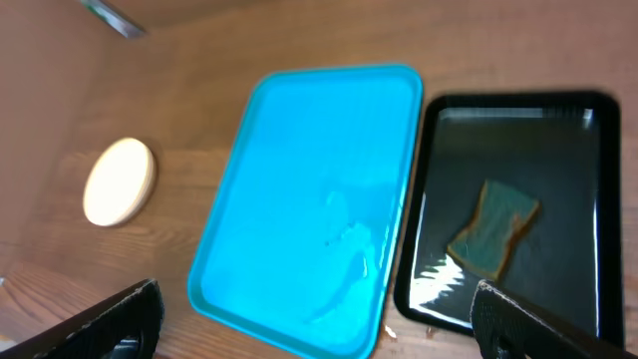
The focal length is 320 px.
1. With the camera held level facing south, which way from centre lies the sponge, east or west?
West
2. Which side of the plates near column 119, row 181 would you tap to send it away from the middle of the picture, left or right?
Right
